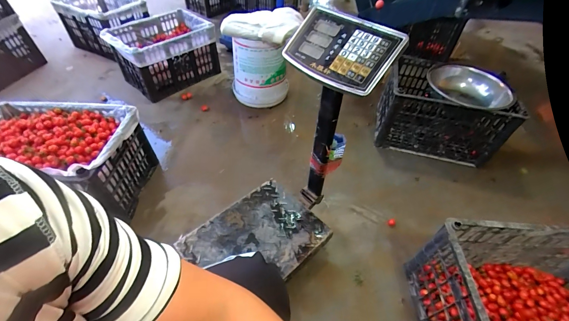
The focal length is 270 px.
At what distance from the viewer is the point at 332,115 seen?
682mm

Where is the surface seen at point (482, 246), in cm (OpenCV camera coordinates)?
(55.0, 23.8, 73.8)

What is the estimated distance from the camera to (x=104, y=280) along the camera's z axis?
20.7 centimetres

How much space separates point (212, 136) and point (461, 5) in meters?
1.232

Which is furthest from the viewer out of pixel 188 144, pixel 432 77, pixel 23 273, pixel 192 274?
pixel 188 144

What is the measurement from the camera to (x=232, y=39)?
3.954 ft

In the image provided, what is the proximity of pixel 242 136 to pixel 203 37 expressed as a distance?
54.8 cm

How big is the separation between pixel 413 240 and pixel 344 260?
0.271 meters

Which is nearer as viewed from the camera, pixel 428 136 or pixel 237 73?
pixel 428 136

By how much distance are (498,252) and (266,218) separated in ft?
2.228

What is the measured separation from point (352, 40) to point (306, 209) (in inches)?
21.89

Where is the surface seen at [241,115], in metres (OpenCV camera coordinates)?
(-0.231, -0.240, 1.427)

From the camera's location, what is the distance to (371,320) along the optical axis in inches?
31.14

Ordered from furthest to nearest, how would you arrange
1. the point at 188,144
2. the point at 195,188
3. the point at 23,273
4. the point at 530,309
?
the point at 188,144
the point at 195,188
the point at 530,309
the point at 23,273

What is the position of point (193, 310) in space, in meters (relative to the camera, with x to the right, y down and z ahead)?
(-0.095, 0.157, 0.278)

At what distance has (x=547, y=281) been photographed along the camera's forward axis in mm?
798

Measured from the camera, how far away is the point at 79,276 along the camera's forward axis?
0.622ft

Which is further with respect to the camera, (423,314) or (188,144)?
(188,144)

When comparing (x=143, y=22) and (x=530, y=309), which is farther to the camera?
(x=143, y=22)

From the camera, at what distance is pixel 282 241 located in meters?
0.825

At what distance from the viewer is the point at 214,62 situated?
1.542m

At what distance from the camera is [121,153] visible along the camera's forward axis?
2.959 feet

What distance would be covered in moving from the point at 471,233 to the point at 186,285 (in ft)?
2.332
